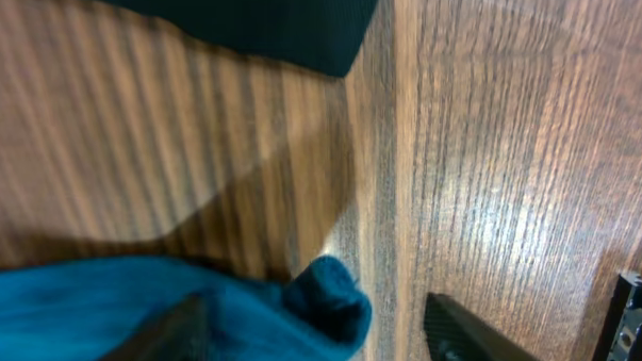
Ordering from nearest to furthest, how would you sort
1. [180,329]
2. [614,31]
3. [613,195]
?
[180,329], [614,31], [613,195]

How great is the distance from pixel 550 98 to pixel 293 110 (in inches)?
3.09

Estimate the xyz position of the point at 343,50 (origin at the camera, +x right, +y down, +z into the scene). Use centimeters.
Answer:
(0.6, -3.6, 9.4)

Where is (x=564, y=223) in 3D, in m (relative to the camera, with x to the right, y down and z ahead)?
(0.087, 0.015, 0.121)

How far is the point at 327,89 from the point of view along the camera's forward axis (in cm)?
10.3

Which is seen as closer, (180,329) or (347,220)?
(180,329)

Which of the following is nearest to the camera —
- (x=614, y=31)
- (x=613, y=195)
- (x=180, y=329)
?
(x=180, y=329)

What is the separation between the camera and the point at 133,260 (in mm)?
121

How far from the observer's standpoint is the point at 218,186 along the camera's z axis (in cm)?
11.5

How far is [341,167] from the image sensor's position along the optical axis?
11.2cm

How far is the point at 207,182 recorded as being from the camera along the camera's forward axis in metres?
0.11

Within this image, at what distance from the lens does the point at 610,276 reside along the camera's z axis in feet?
0.43

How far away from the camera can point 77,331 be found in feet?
0.40

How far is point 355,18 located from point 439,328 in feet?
0.27

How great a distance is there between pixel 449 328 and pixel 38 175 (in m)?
0.13

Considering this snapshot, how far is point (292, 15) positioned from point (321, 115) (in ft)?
0.10

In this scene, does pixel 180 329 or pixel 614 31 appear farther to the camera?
pixel 614 31

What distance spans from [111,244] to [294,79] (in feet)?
0.29

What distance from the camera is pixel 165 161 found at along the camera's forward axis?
0.11 m

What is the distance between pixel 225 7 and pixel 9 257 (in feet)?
0.40

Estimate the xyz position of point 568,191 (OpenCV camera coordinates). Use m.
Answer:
(0.084, 0.004, 0.116)

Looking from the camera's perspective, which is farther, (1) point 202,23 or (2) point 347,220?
(2) point 347,220

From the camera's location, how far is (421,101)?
4.09 inches
